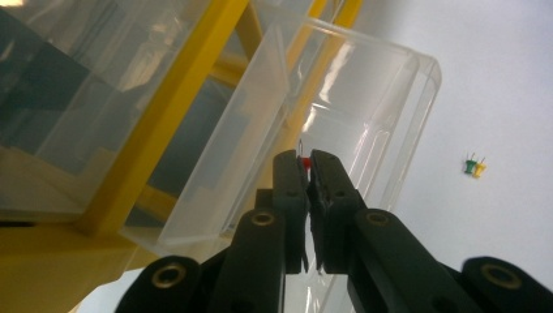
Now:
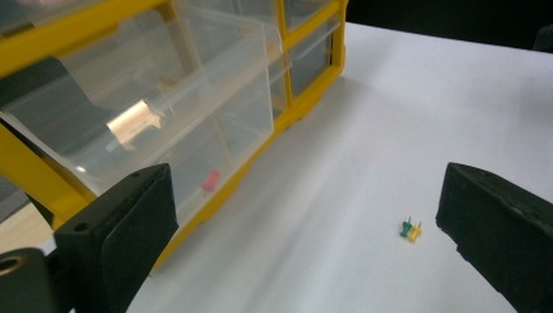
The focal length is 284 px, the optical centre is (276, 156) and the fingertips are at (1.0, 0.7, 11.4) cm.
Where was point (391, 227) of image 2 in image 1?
[456, 165]
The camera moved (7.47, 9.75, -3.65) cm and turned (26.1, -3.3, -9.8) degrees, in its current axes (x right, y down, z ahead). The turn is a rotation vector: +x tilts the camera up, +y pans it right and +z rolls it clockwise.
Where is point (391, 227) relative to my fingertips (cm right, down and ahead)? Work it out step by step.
Same point in image 1: (456, 165)
Lens distortion: small
With the camera's turn undone = (456, 165) rotated by (-26.1, 3.3, 9.8) degrees = (495, 351)
Parallax in y = 351 − 227 = 124 px
Pixels from centre = 351 − 156 = 195 px
Depth = (focal length × move down − pixels from centre × move ahead) / parallax = (284 × 9.75 − 195 × (-3.65)) / 124 = (2769 − (-711.75)) / 124 = 3480.75 / 124 = 28.1 cm
Right of the camera = (x − centre x) × depth / focal length = (391 − 276) × 28.1 / 284 = 11.4 cm
Down from the camera = (y − centre y) × depth / focal length = (227 − 156) × 28.1 / 284 = 7.0 cm
From the fingertips = (right, down, depth) − fingertips = (11.4, 7.0, 28.1) − (1.0, 0.7, 11.4) = (10.4, 6.3, 16.7) cm
Between the fingers? no
